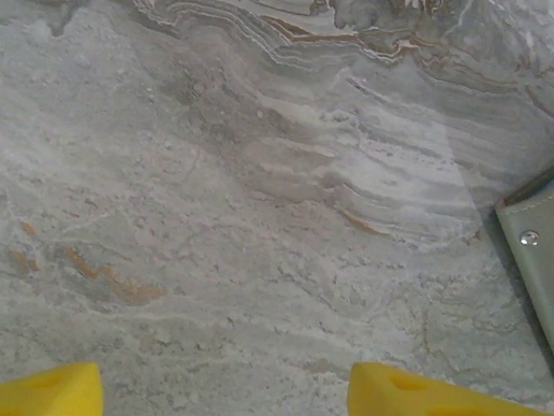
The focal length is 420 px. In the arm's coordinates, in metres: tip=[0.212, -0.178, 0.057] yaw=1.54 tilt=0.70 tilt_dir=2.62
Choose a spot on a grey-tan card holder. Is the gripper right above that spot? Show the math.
Grey-tan card holder: at (527, 213)
Where the gripper would land: (172, 358)
Error right in the image ≈ 0.153 m
Error up in the image ≈ 0.055 m
Image right, in the arm's axes = (cos(yaw), sin(yaw)) = (cos(1.54), sin(1.54)) = (0.031, 1.000)
Image up, in the arm's axes = (-sin(yaw), cos(yaw)) = (-1.000, 0.031)
Move = error right × image right + error up × image up = 0.153 × (0.031, 1.000) + 0.055 × (-1.000, 0.031) = (-0.050, 0.155) m
Goal = tip + move = (0.212, -0.178) + (-0.050, 0.155) = (0.162, -0.023) m
Distance to move = √((-0.050)² + 0.155²) = 0.163 m
Lined up (within 0.02 m)? 0.163 ≥ 0.02, so no
